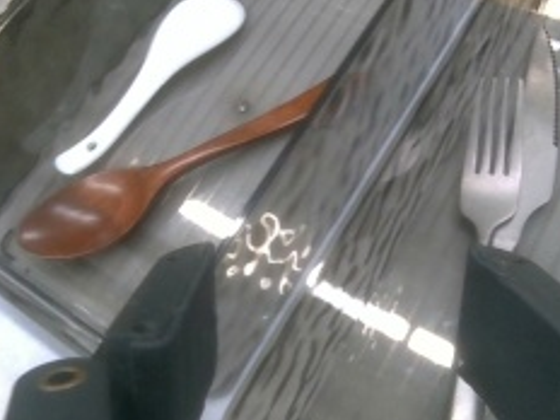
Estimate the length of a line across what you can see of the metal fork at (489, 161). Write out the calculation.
Real size ≈ 2.3 cm
Endpoints: (464, 161), (520, 161)
Size in the image = 520 - 464 = 56 px
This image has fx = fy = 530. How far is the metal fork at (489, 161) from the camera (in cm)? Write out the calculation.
Distance = focal length * real size / size in the image = 530 * 2.3 / 56 = 21.8 cm
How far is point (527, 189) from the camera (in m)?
0.22
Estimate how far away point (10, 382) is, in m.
0.24
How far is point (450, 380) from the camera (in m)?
0.20
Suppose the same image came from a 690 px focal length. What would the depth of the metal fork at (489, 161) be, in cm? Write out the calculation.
Distance = focal length * real size / size in the image = 690 * 2.3 / 56 = 28.3 cm
